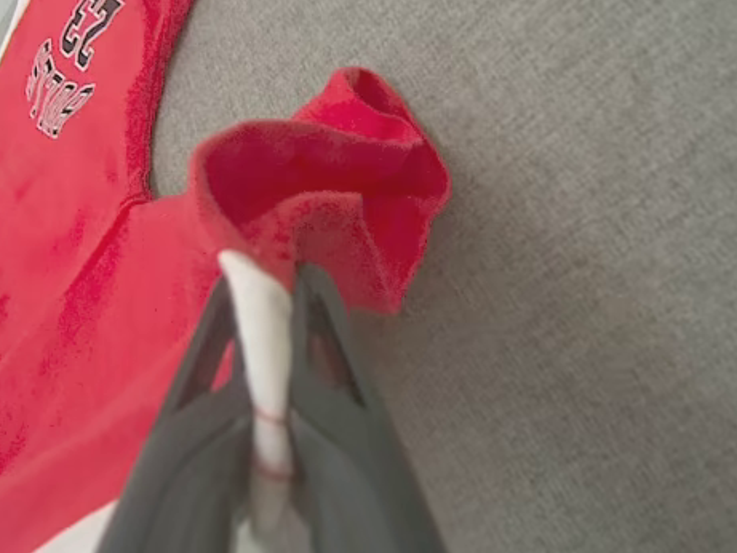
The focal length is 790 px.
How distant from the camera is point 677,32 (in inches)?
5.90

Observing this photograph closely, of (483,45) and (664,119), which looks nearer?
(664,119)

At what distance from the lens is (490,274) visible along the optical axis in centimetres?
16.5

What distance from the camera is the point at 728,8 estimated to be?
5.69 inches

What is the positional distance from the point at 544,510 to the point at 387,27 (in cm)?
12.0

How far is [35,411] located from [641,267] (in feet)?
0.61

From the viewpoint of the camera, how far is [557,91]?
16.3 centimetres

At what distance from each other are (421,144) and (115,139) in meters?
0.13

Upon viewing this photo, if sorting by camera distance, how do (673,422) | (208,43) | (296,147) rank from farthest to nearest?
(208,43) > (296,147) > (673,422)

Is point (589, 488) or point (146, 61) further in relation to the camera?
point (146, 61)

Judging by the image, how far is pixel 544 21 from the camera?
0.17m

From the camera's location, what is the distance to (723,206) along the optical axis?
0.14 meters

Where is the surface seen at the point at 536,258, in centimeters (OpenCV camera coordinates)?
(3.3, -0.4, 15.9)

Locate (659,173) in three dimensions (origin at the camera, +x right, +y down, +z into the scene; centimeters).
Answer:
(5.3, -1.9, 14.7)

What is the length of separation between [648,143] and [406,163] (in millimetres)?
49

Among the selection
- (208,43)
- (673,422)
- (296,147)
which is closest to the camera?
(673,422)

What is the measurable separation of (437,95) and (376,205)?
3.1 cm

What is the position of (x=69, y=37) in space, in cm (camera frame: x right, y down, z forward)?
(-11.7, -9.4, 29.7)

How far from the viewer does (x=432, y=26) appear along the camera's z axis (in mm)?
187

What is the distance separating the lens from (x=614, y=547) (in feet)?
0.46

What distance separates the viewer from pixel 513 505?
0.502ft

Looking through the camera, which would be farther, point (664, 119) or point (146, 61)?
point (146, 61)

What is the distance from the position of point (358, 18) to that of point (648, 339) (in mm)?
113
